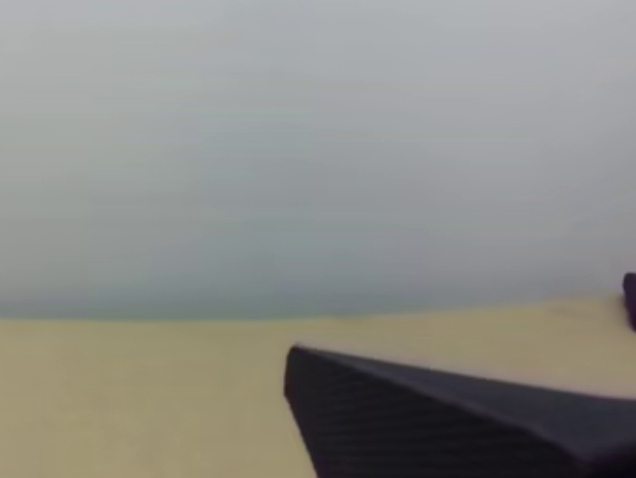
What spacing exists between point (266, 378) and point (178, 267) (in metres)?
0.185

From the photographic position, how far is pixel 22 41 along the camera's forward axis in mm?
484

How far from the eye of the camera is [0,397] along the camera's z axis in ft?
1.208

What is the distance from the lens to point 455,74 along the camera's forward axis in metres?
0.721

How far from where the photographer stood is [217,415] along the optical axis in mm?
410

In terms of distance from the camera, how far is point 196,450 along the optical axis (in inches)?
14.25

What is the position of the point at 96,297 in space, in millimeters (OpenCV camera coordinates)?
(-218, 59, 573)

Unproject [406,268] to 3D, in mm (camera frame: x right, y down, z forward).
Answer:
(110, 36, 744)

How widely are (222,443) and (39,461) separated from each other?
0.118 metres

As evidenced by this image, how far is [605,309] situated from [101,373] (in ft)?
1.816

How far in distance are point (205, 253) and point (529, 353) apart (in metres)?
0.336

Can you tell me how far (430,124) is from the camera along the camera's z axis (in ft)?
2.355

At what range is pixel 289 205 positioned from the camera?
0.651m

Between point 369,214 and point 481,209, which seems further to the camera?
point 481,209

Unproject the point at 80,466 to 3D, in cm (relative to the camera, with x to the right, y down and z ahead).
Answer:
(-13.1, 13.6, 32.0)

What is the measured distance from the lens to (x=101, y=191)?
1.812 feet

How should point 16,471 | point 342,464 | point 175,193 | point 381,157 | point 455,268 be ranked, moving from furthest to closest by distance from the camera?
point 455,268 > point 381,157 > point 175,193 > point 16,471 > point 342,464

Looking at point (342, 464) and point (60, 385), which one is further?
point (60, 385)

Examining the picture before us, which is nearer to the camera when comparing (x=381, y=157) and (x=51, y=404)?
(x=51, y=404)

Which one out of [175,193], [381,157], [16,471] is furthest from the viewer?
[381,157]

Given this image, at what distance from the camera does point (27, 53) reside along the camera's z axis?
49.0cm

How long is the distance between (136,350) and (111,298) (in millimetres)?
118

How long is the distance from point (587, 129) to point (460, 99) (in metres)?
0.283
